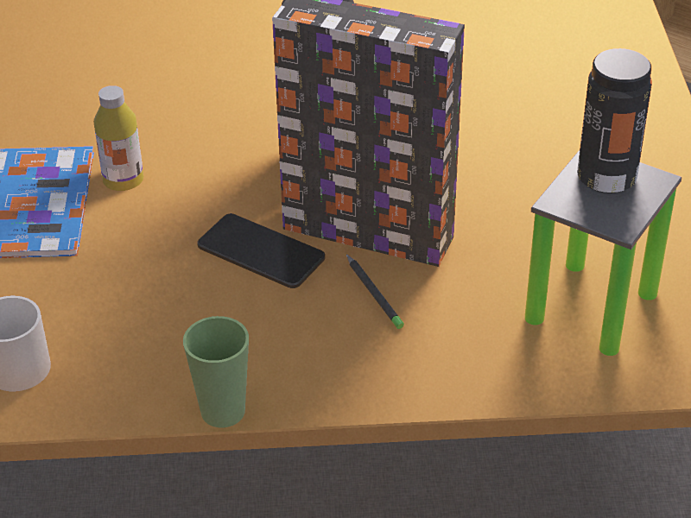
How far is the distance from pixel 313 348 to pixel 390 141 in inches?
9.79

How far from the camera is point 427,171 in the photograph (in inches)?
65.19

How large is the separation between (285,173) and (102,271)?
0.812 feet

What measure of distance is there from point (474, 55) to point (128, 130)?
0.543 metres

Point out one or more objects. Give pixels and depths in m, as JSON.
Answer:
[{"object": "cup", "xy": [218, 376], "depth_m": 1.496}, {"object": "phone", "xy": [262, 250], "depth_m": 1.758}]

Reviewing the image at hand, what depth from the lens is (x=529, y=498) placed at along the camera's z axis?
2.526 meters

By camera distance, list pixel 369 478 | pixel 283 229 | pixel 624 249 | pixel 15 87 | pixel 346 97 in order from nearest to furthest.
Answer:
pixel 624 249 → pixel 346 97 → pixel 283 229 → pixel 15 87 → pixel 369 478

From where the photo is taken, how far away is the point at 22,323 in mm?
1627

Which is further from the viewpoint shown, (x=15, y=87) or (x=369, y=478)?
(x=369, y=478)

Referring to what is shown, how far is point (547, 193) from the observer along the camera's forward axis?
157.8cm

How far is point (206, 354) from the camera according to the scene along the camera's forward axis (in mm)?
1550

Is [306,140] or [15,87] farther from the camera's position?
[15,87]

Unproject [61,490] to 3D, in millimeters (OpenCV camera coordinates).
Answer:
(-494, 404, 2550)

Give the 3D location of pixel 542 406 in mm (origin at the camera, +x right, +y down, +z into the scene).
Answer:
(213, 159, 1577)

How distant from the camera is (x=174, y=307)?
5.571ft

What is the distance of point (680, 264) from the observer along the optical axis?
68.67 inches

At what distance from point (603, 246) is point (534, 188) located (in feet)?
0.438

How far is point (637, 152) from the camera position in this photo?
1545 millimetres
